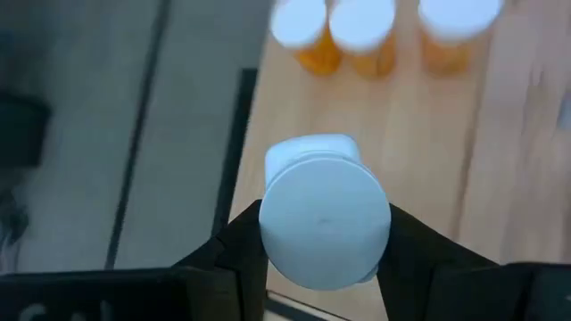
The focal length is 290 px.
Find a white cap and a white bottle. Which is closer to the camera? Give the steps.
White cap: pixel (361, 20), depth ≈ 20.6 cm
White bottle: pixel (324, 210), depth ≈ 8.4 cm
Compare the depths: 8.4 < 20.6
Closer to the camera: white bottle
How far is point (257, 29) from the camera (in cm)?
139.9
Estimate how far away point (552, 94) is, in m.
0.329
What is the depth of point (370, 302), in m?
0.238
